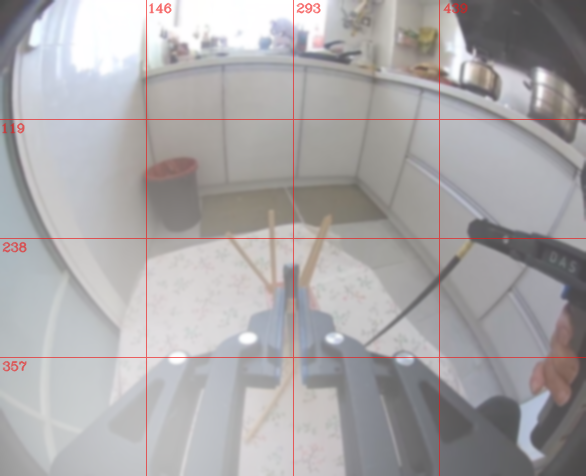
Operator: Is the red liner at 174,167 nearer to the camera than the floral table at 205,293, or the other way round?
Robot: floral table
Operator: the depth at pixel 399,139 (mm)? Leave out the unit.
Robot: 930
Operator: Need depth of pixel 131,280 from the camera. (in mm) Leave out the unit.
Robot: 672
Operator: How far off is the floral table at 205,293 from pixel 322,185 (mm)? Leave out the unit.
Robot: 1122
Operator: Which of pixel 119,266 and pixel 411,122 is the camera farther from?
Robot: pixel 411,122
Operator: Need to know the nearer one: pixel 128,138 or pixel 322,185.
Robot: pixel 128,138
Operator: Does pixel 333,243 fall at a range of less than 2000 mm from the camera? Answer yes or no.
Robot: yes
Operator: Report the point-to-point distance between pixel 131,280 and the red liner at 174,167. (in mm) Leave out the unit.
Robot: 589
